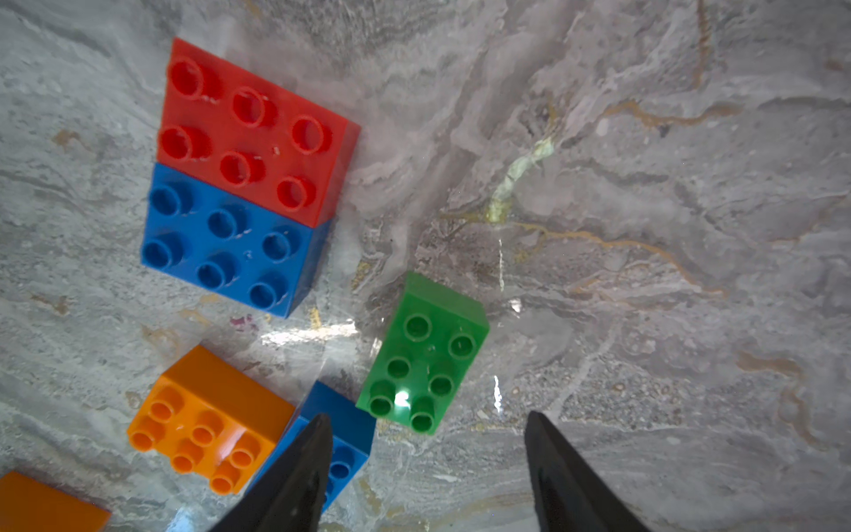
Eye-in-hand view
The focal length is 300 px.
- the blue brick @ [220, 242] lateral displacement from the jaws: Left 7 cm.
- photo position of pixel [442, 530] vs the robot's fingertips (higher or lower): Lower.
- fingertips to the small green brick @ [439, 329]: 3 cm.
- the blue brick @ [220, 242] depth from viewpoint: 9 cm.
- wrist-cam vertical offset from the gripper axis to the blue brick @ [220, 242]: Up 5 cm.
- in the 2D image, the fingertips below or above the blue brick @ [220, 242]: Below.
